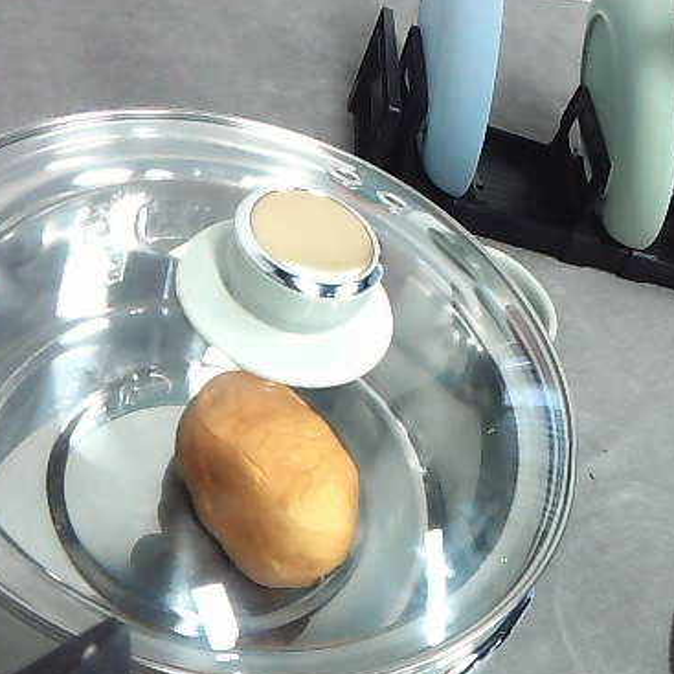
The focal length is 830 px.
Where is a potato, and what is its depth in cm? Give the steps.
Pixel: (269, 472)
Endpoints: (199, 393), (338, 563)
Span in pixels = √((338 - 199)² + (563 - 393)²) = 220 px
Actual span ≈ 8.6 cm
Distance = focal length · actual span / span in pixels = 830 · 8.6 / 220 = 32.4 cm
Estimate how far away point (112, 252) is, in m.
0.35
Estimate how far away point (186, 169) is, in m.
0.35
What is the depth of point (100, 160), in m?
0.32
